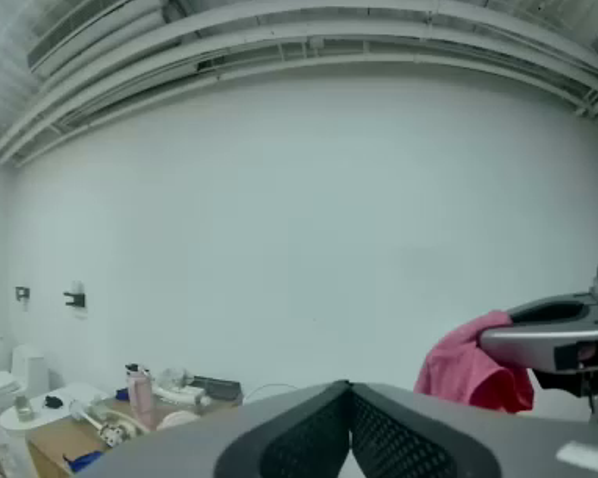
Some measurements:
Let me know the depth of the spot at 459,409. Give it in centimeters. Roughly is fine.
6 cm from the camera.

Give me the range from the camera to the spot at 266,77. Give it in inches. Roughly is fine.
Somewhere near 61 in.

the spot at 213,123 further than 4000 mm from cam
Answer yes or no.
No.

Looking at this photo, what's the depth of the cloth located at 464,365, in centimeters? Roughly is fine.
Roughly 13 cm from the viewpoint.

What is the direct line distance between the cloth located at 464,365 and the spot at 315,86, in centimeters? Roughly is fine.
That's roughly 170 cm.

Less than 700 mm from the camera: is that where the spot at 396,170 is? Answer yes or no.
No.

